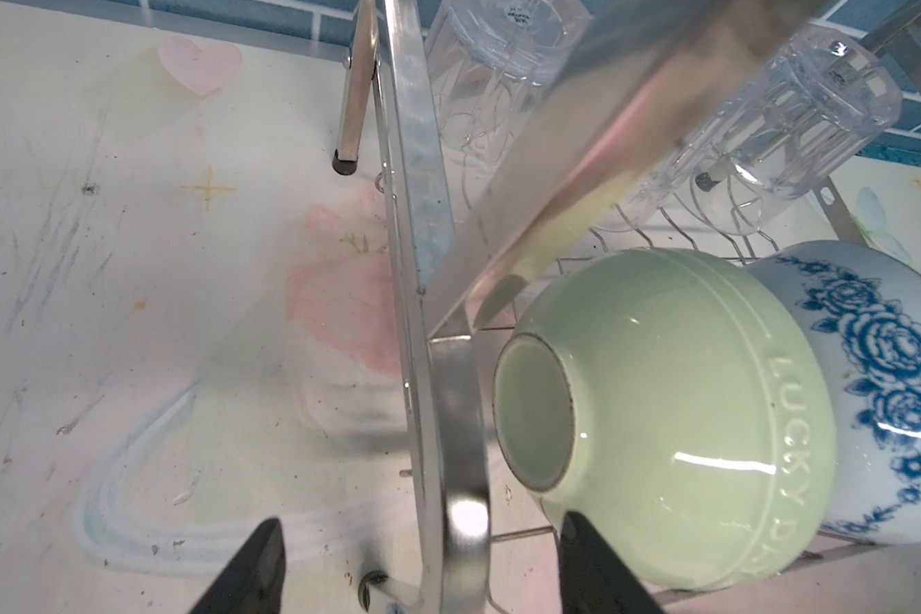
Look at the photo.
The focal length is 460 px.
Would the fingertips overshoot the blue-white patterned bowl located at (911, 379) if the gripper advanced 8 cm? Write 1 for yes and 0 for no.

1

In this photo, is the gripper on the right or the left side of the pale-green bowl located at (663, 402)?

Left.

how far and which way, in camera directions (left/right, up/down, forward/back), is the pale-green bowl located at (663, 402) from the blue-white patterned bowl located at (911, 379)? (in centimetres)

Left by 9.4 cm, down by 0.1 cm and back by 2.4 cm.

